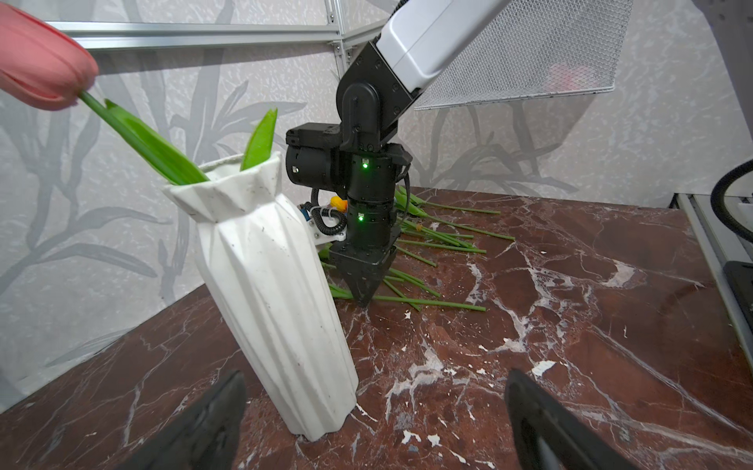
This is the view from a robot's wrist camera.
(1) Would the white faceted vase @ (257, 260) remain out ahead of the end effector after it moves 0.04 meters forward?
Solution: Yep.
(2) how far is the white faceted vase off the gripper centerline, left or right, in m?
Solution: 0.073 meters left.
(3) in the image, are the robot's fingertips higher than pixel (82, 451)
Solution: Yep.
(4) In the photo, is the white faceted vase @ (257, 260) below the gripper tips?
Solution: Nope.
